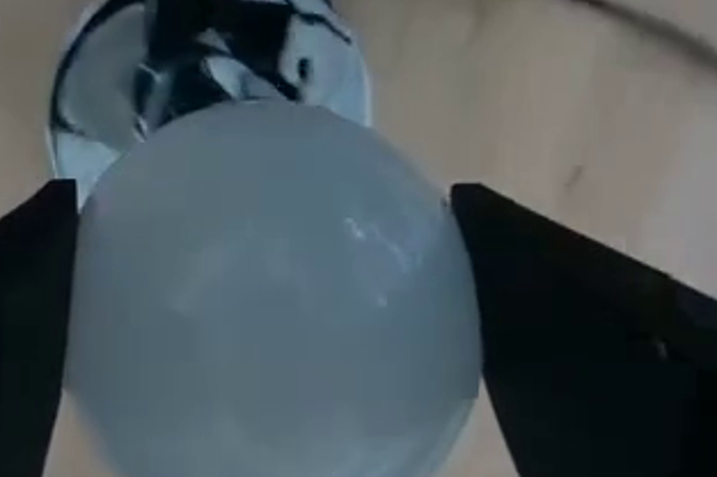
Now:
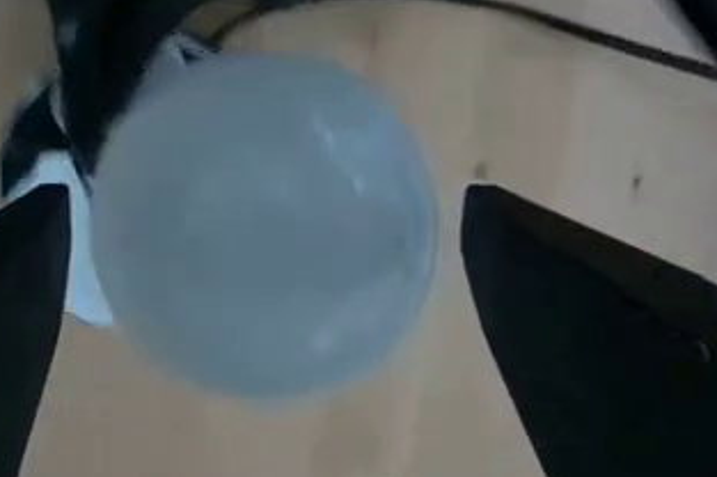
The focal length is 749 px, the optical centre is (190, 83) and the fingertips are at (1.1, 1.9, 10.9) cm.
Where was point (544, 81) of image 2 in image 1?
[659, 103]
